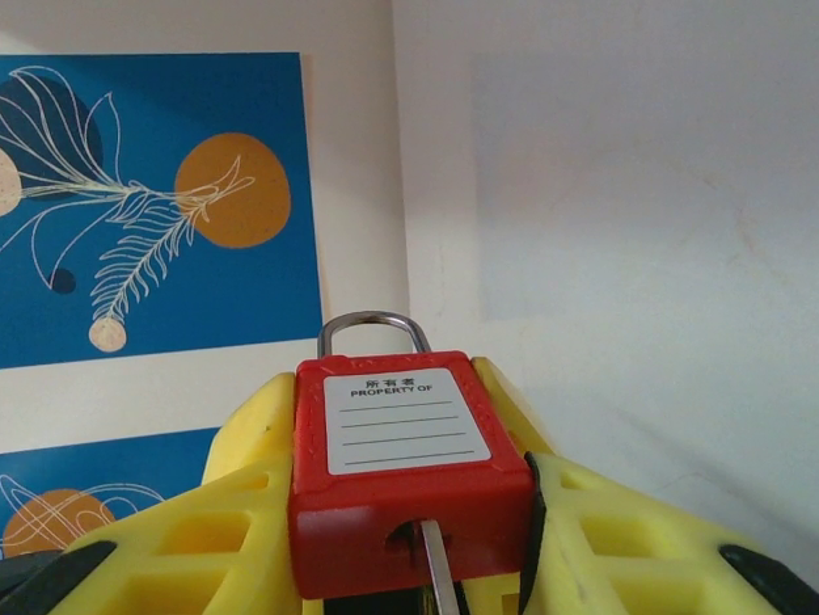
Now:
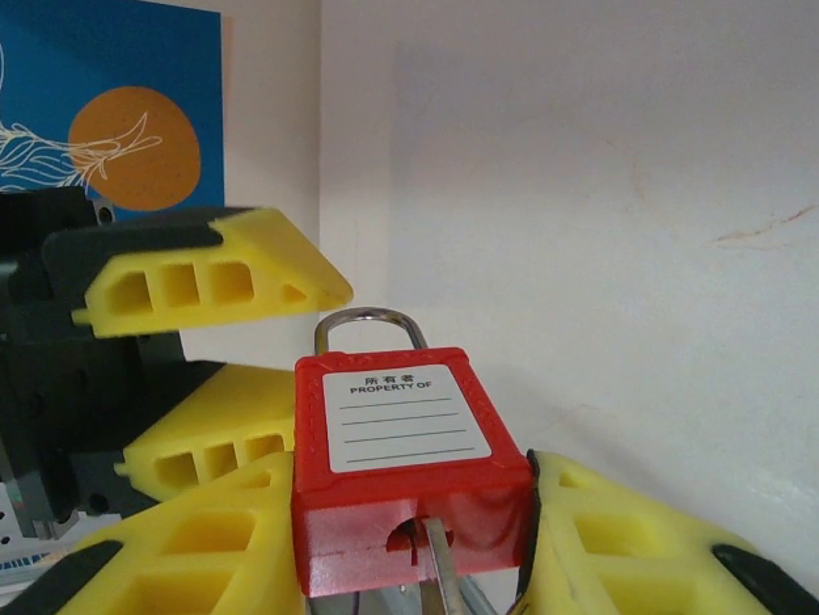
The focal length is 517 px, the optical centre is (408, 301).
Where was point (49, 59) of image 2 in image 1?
[155, 119]
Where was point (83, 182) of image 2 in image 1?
[189, 227]
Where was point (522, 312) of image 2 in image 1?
[618, 358]
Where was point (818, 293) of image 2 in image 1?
out of view
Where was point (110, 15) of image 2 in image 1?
[203, 70]
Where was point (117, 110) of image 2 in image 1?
[214, 157]
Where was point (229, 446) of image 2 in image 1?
hidden
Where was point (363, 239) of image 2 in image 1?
[449, 264]
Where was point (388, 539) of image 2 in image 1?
moved
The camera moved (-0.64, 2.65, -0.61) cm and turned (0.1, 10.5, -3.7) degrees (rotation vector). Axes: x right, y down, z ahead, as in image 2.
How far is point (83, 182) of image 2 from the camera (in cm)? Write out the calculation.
In image 1: (189, 227)
Lens distortion: small
Corrected for the turn = (189, 227) rotated by (-0.1, -10.5, 3.7) degrees = (73, 202)
Disparity in y = 202 - 182 = 20 px
Pixels from centre = 202 - 301 = -99 px
Depth = (focal length · move down - pixels from centre · move ahead) / disparity = (517 · 2.65 - (-99) · (-0.61)) / 20 = (1370.05 - 60.39) / 20 = 1309.66 / 20 = 65.5 cm
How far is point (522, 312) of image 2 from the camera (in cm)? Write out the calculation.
In image 1: (618, 358)
Lens distortion: small
Corrected for the turn = (618, 358) rotated by (-0.1, -10.5, 3.7) degrees = (510, 366)
Disparity in y = 366 - 312 = 54 px
Pixels from centre = 366 - 301 = 65 px
Depth = (focal length · move down - pixels from centre · move ahead) / disparity = (517 · 2.65 - 65 · (-0.61)) / 54 = (1370.05 - (-39.65)) / 54 = 1409.7 / 54 = 26.1 cm
